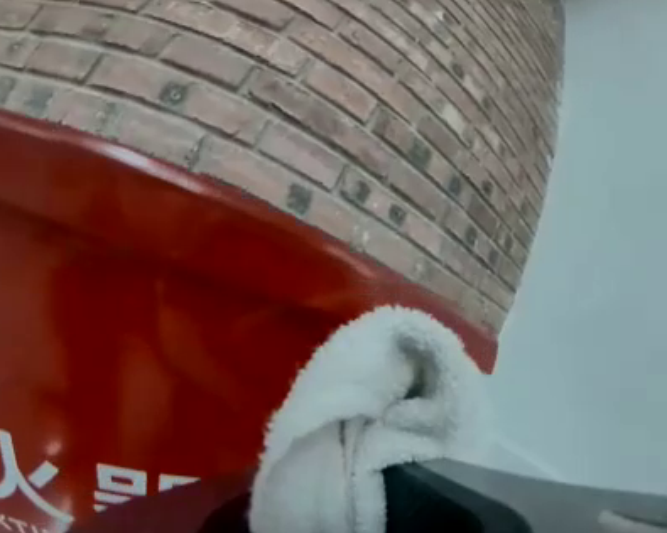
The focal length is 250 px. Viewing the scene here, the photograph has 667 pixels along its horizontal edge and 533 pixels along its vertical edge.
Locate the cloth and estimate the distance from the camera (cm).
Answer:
(358, 397), 8.2 cm

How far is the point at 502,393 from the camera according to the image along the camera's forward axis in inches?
19.54

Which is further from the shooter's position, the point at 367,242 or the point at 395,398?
the point at 367,242

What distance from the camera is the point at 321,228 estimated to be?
0.36 metres

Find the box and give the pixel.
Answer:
[65, 329]

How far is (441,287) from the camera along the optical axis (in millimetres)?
467

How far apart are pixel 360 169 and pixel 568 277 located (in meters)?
0.56

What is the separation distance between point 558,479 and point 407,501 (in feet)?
1.94

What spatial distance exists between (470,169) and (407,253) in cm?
23.6

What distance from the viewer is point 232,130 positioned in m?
0.31

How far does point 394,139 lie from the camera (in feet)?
1.31

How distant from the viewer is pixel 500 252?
539 millimetres

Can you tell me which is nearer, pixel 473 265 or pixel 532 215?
pixel 473 265

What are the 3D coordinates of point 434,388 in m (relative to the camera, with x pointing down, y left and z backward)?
(0.046, -0.039, -0.084)

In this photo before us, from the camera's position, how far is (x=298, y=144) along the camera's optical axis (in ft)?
1.12

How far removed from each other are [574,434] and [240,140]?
2.558ft

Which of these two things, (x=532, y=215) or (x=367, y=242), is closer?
(x=367, y=242)

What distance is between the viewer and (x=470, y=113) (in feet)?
1.53

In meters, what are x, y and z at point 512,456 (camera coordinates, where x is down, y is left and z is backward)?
(0.415, -0.410, -0.394)
